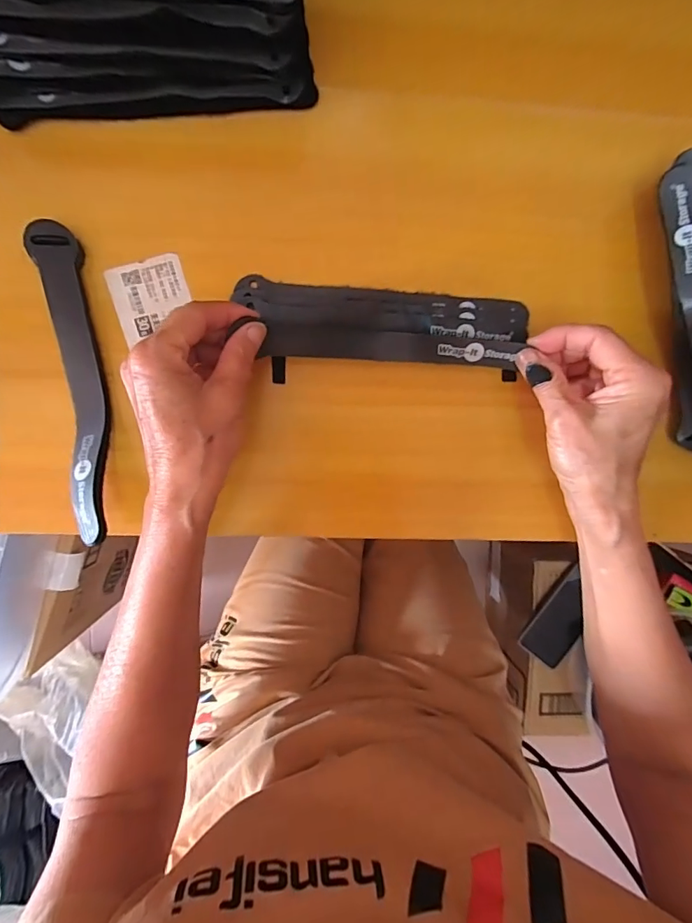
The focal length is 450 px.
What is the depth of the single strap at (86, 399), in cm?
27.2
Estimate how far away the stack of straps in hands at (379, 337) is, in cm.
30.3
